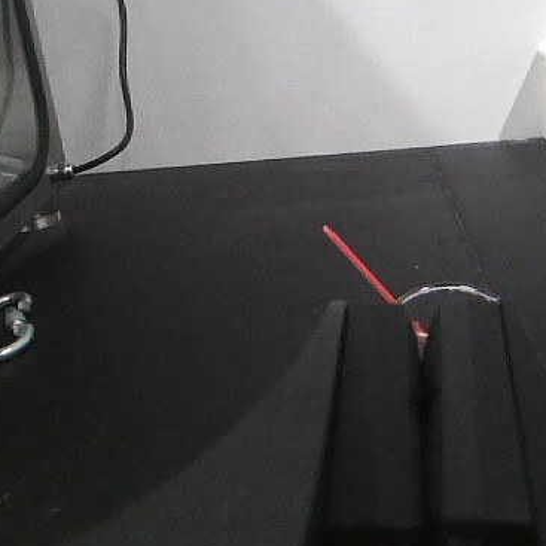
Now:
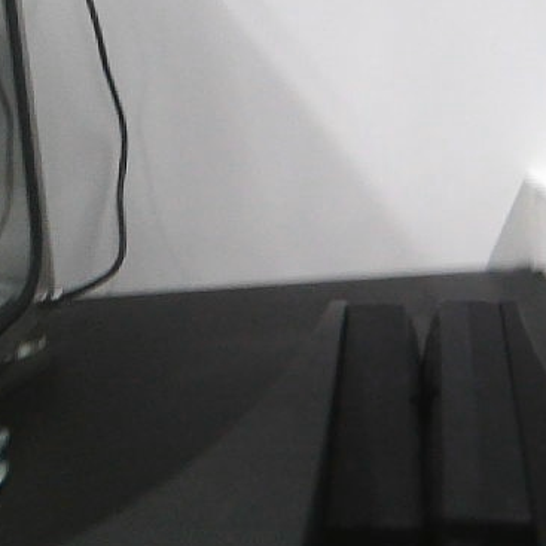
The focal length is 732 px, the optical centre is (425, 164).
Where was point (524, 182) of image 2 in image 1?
[537, 54]
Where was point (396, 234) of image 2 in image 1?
[406, 109]
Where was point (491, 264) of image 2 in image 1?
[503, 134]
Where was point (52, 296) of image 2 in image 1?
[64, 170]
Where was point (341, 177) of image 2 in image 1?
[348, 51]
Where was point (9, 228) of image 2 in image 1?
[14, 103]
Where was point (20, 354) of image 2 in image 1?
[37, 225]
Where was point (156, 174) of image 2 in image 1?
[160, 51]
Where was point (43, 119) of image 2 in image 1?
out of view
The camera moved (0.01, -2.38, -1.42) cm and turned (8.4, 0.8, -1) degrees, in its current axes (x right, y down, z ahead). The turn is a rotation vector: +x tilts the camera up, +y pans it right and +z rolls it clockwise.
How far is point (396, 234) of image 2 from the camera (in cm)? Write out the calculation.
Match in image 1: (406, 109)
Lens distortion: small
Without the rotation = (406, 109) rotated by (-8.4, -0.8, 1) degrees = (396, 216)
Parallax in y = 216 - 234 = -18 px
Pixels from centre = 216 - 164 = 52 px
Depth = (focal length * move down - pixels from centre * move ahead) / parallax = (732 * (-2.38) - 52 * (-1.42)) / (-18) = (-1742.16 - (-73.84)) / (-18) = -1668.32 / (-18) = 92.7 cm
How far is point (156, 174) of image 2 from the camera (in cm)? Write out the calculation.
Match in image 1: (160, 51)
Lens distortion: small
Without the rotation = (160, 51) rotated by (-8.4, -0.8, 1) degrees = (153, 154)
Parallax in y = 154 - 174 = -20 px
Pixels from centre = 154 - 164 = -10 px
Depth = (focal length * move down - pixels from centre * move ahead) / parallax = (732 * (-2.38) - (-10) * (-1.42)) / (-20) = (-1742.16 - 14.2) / (-20) = -1756.36 / (-20) = 87.8 cm
